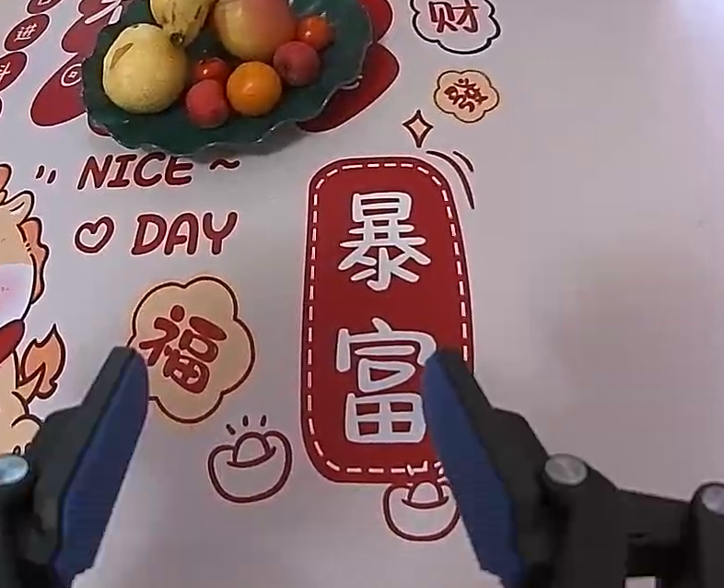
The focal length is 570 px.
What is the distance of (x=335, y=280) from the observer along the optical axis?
33.0 cm

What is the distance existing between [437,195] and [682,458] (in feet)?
0.729

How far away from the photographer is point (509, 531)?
0.252 feet

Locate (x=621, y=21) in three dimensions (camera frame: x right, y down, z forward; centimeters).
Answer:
(24.7, -23.5, 43.2)

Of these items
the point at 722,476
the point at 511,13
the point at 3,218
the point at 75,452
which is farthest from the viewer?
the point at 511,13

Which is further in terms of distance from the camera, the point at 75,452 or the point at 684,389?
the point at 684,389

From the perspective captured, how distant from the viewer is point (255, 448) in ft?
0.941

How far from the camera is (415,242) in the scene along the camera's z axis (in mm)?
340

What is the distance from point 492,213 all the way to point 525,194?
2.8 cm

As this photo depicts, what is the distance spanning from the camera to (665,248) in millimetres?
330

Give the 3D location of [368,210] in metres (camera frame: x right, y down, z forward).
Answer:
(0.005, -0.052, 0.352)

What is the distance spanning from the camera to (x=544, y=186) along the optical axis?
0.355 meters

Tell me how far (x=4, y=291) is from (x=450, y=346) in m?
0.296

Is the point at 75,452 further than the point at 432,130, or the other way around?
the point at 432,130

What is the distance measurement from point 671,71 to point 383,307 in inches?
12.91

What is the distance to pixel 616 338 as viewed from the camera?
306 millimetres

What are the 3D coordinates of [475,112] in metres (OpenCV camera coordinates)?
(0.085, -0.127, 0.386)

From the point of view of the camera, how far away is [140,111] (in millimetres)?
377

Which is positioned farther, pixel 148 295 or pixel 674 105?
pixel 674 105

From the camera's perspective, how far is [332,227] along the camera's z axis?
0.347 metres

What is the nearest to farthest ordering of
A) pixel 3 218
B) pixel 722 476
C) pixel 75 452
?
1. pixel 75 452
2. pixel 722 476
3. pixel 3 218

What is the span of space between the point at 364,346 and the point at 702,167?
0.926 feet

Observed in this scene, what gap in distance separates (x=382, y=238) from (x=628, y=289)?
15.7 centimetres
